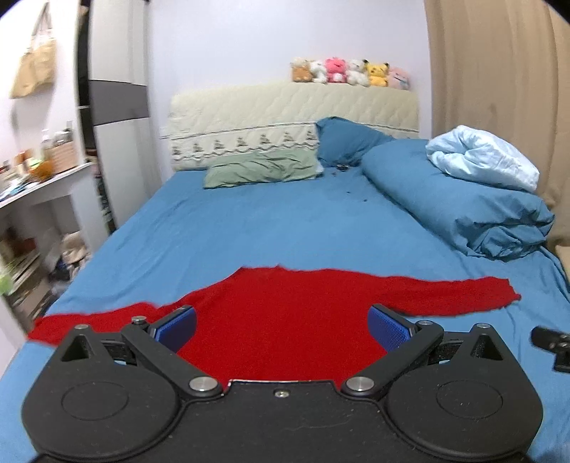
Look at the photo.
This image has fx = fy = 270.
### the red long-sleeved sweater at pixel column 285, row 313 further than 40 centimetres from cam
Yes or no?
yes

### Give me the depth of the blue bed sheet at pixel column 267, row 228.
88.7 centimetres.

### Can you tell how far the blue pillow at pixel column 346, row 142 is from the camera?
Around 151.2 centimetres.

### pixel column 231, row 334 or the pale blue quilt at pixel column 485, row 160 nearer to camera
Pixel column 231, row 334 is closest.

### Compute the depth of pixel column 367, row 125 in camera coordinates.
It's roughly 160.4 centimetres from the lens.

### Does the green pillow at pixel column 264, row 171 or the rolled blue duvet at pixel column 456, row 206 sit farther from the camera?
The green pillow, I'd say.

